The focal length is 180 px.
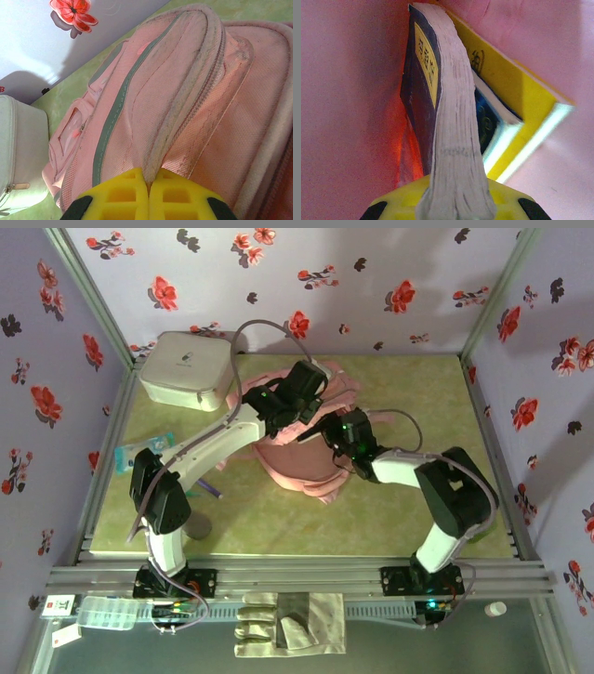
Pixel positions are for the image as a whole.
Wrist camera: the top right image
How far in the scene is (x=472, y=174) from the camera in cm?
6.5

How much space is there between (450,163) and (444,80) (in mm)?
38

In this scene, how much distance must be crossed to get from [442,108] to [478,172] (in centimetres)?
2.9

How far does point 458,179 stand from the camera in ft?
0.208

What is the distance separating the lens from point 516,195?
0.065 m

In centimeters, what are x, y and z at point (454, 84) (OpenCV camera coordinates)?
(0.3, -1.2, 8.3)

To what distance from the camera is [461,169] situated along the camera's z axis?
0.213 ft

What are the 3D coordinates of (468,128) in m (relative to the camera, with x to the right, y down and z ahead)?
(0.008, 0.007, 0.073)

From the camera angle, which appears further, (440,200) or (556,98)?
(556,98)

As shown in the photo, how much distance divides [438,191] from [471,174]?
13mm

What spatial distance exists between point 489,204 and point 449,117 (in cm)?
3.5

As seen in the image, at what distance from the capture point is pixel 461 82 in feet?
0.277

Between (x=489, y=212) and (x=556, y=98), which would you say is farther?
(x=556, y=98)

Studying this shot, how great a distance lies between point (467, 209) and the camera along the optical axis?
5.8cm

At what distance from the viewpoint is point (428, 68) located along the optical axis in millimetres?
119

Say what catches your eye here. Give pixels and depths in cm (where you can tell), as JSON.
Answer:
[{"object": "yellow book", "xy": [521, 91]}, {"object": "thick dark book", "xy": [450, 114], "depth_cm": 7.5}]

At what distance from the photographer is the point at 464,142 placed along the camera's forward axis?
0.070 metres
